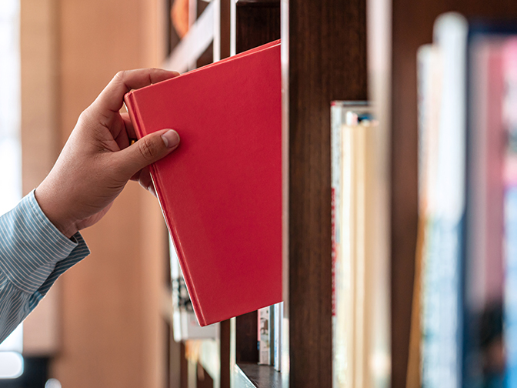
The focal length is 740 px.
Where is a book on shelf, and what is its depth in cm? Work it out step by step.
Location: (221, 177)
Edge pixels: (212, 64), (231, 316)
Size in pixels = √((231 - 212)² + (316 - 64)²) = 253 px
True size ≈ 19.3 cm
Distance from the camera = focal length × true size / size in pixels = 740 × 19.3 / 253 = 56.5 cm
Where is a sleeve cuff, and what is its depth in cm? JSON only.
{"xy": [31, 247], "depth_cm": 69.0}
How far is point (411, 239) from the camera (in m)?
0.38
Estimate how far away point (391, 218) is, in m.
0.38
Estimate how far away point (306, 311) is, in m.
0.52
